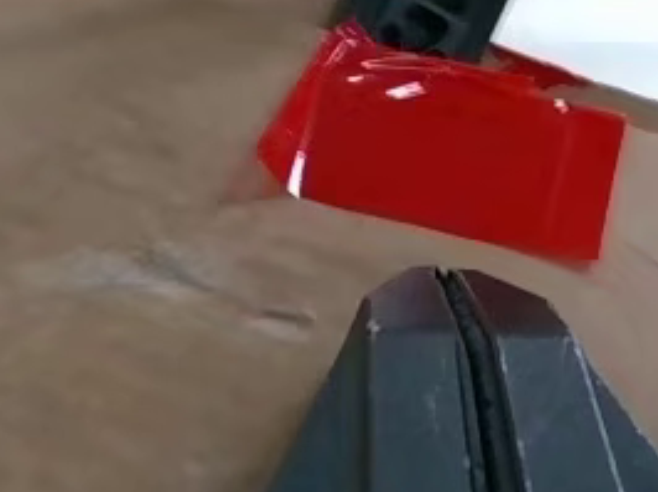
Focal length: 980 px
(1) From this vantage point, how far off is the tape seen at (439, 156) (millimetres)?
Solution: The depth is 125 millimetres.
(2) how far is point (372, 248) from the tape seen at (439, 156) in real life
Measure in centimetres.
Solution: approx 1.9 centimetres
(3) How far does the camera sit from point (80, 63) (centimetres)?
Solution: I'd say 12.8 centimetres.
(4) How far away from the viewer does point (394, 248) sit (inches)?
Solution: Its depth is about 4.5 inches.
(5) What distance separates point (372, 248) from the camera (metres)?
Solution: Somewhere near 0.114 metres.
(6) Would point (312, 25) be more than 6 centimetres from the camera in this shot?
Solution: yes
